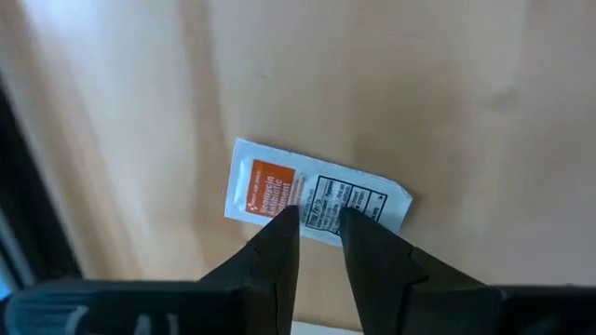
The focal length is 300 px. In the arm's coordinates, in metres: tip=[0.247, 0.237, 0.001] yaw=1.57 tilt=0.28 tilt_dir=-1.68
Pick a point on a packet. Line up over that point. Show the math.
Packet: at (315, 194)
Where the gripper would land: (327, 222)
Gap right in the image ≈ -0.003 m
Gap up in the image ≈ 0.013 m
Image right, in the arm's axes = (cos(yaw), sin(yaw)) = (cos(1.57), sin(1.57)) = (0.001, 1.000)
Image up, in the arm's axes = (-sin(yaw), cos(yaw)) = (-1.000, 0.001)
Move = gap right · image right + gap up · image up = -0.003 · (0.001, 1.000) + 0.013 · (-1.000, 0.001) = (-0.013, -0.003) m
Goal = tip + move = (0.247, 0.237) + (-0.013, -0.003) = (0.234, 0.234) m
Length of the move = √((-0.013)² + (-0.003)²) = 0.013 m
Lined up to begin with (within 0.02 m)? 0.013 < 0.02, so yes
